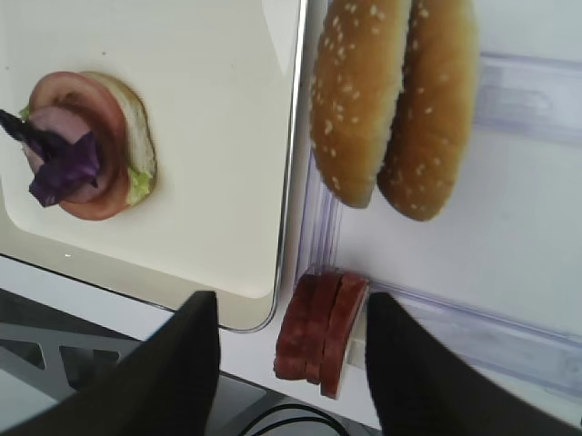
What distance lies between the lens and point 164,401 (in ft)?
0.252

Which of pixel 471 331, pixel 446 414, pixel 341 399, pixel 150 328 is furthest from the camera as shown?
pixel 150 328

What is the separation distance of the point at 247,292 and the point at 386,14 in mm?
210

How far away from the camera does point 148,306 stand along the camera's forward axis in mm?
339

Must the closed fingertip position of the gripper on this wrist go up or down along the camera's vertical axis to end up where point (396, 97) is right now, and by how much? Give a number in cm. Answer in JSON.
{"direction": "up", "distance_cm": 6.6}

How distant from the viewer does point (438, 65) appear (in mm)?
141

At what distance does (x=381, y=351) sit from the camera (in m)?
0.102

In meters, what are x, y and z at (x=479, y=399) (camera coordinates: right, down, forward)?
(0.029, 0.031, 0.071)

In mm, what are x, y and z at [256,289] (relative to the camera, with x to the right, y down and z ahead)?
(-24, 57, 296)

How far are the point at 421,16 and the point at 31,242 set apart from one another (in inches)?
12.92

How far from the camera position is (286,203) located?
0.823 feet

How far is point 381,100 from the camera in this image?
0.137m

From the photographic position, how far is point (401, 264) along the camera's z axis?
0.254 m

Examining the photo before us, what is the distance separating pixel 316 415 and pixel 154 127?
34.7 centimetres

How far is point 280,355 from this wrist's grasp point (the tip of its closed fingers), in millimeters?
121

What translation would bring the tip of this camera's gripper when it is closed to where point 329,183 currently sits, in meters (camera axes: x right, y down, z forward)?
(0.014, -0.041, 0.049)

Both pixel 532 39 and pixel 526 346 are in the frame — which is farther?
pixel 526 346

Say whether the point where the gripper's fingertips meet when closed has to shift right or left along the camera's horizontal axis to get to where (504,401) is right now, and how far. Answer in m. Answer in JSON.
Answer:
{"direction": "right", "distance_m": 0.033}

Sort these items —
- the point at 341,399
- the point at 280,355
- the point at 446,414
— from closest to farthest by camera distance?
the point at 446,414 < the point at 280,355 < the point at 341,399

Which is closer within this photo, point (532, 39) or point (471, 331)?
point (532, 39)

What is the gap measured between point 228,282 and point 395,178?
169 millimetres

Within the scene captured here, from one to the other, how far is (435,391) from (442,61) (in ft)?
0.342

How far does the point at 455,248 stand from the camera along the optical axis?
0.789 feet

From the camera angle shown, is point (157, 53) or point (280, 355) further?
point (157, 53)

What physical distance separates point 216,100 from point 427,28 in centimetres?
14.5

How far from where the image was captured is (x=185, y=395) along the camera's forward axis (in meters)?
0.091

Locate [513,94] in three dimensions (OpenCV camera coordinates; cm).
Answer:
(10.2, -5.1, 20.7)
